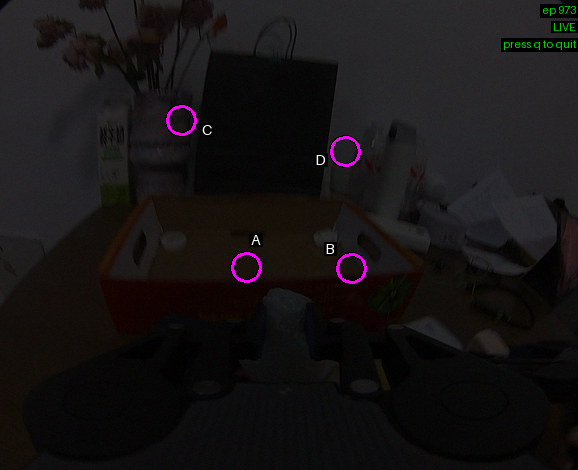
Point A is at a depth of 36 cm.
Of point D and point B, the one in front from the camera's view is point B.
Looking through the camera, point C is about 45 cm away.
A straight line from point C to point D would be 38 cm long.
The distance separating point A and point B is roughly 15 cm.
